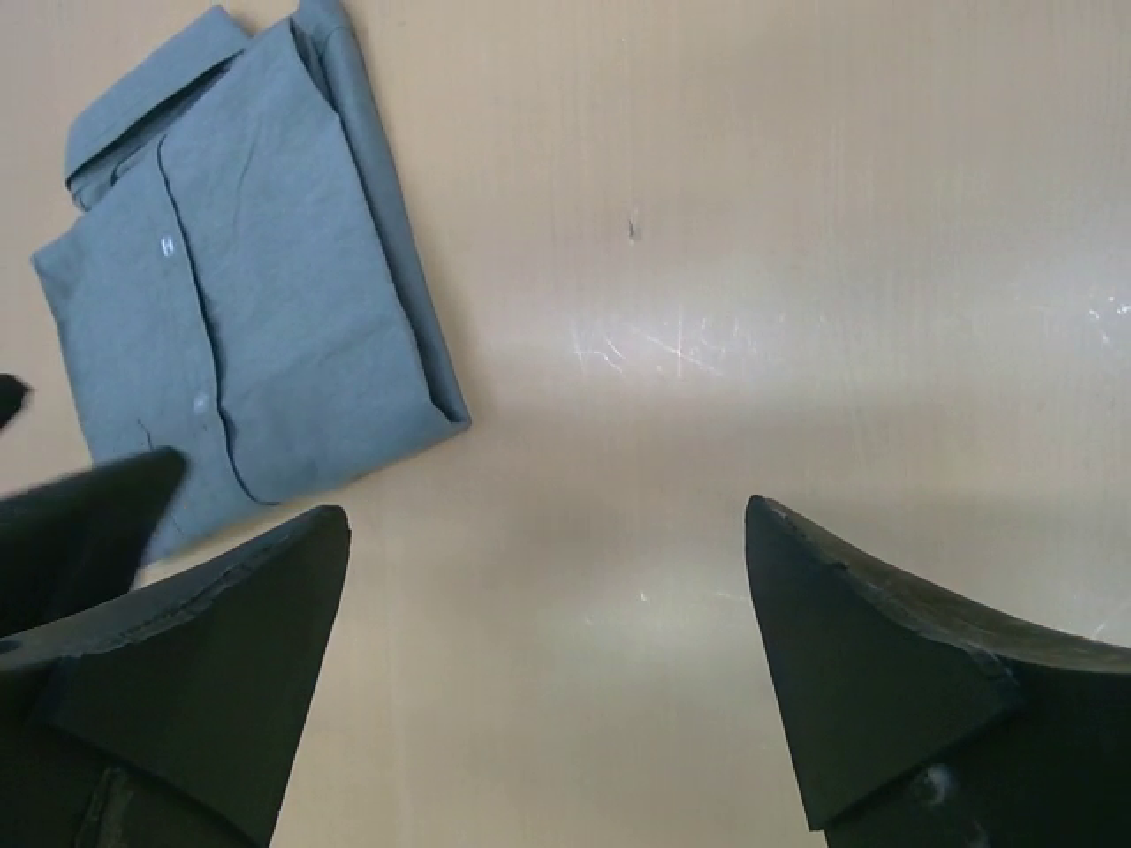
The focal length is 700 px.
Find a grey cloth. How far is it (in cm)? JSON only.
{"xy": [237, 295], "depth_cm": 34.6}
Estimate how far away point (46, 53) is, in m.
0.476
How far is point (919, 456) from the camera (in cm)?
21.9
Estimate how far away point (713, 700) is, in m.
0.257
